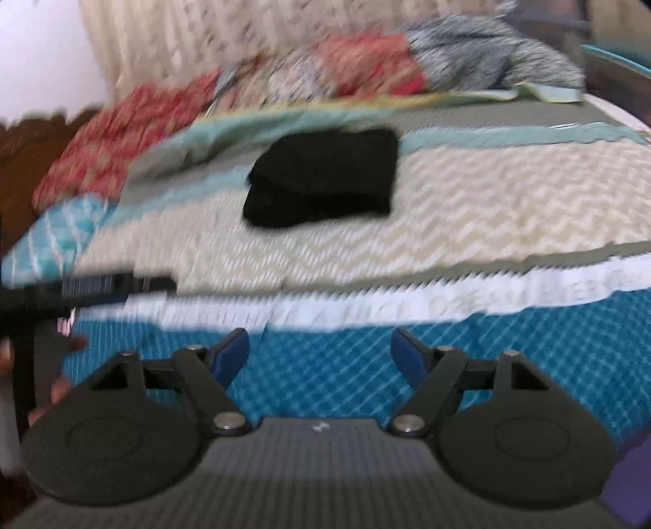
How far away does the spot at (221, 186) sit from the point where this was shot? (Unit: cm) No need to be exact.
About 60cm.
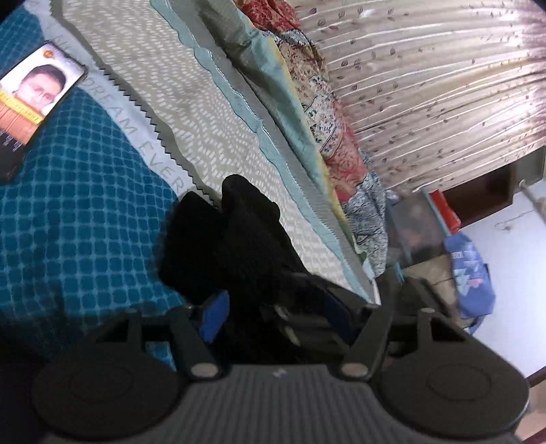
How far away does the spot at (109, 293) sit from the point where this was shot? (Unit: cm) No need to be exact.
About 14cm.
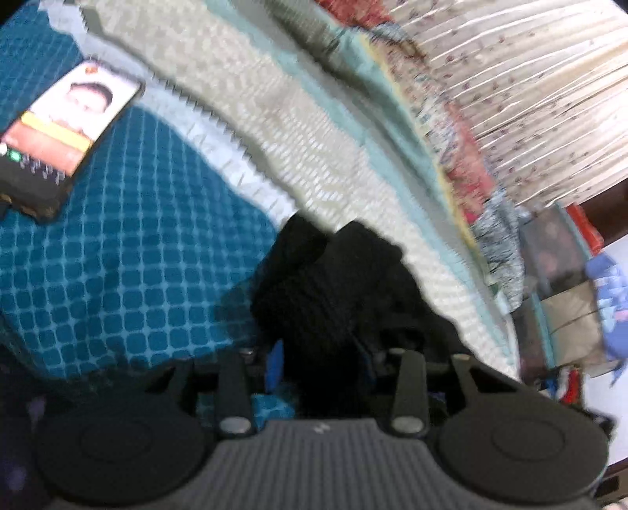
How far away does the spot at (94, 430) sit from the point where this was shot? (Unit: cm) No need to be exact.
About 5cm.
